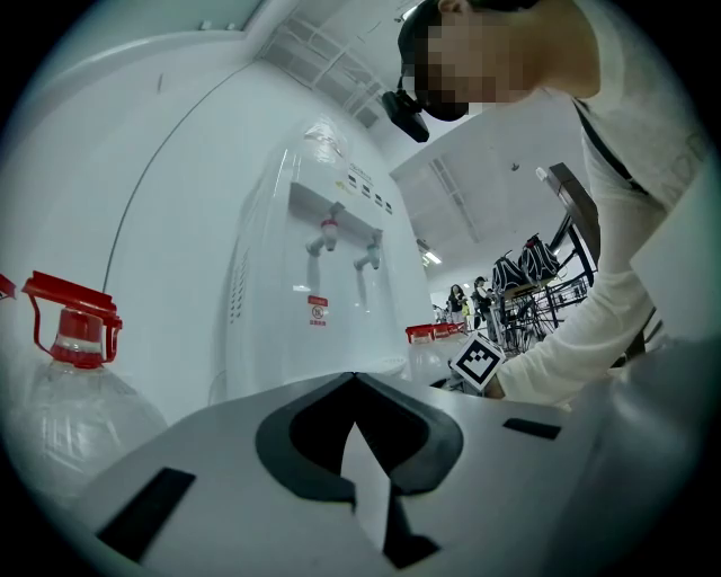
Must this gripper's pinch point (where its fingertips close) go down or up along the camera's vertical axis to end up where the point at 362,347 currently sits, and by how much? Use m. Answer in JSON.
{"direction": "down", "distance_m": 0.051}

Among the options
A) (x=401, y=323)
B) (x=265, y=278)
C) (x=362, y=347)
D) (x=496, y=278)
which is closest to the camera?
(x=265, y=278)

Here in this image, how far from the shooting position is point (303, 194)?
0.27m

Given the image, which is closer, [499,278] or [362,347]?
[362,347]

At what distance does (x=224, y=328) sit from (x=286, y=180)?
0.35m

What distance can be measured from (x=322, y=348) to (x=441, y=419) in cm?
20.3

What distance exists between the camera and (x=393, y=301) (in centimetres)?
36.3

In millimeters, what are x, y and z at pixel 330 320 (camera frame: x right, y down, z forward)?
(-45, 51, 256)

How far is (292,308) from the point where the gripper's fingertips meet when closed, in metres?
0.14

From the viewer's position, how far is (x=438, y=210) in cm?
390.6

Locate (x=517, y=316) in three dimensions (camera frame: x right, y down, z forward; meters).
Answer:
(2.925, 0.530, 2.460)

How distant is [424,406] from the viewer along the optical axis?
0.06 meters

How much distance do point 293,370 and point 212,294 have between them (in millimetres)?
321

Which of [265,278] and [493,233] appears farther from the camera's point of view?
[493,233]

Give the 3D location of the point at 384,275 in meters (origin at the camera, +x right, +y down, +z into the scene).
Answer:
(0.056, -0.028, 0.384)

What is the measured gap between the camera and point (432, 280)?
5.98 m

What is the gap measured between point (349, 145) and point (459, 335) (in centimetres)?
118.6

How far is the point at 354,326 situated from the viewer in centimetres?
28.8

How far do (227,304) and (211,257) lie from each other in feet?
0.43

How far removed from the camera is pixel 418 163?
1.60m

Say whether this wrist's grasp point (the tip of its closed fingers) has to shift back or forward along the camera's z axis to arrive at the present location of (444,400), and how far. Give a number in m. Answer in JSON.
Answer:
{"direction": "back", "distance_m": 0.048}

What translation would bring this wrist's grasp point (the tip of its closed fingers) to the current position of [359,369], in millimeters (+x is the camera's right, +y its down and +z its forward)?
(-8, 77, 146)

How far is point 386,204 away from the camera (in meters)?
1.30

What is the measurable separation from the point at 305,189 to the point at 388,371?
34.0cm

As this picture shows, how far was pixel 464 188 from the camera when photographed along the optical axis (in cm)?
329.8

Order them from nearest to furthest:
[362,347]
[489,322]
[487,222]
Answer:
[362,347] < [489,322] < [487,222]

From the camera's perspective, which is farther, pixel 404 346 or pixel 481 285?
pixel 481 285
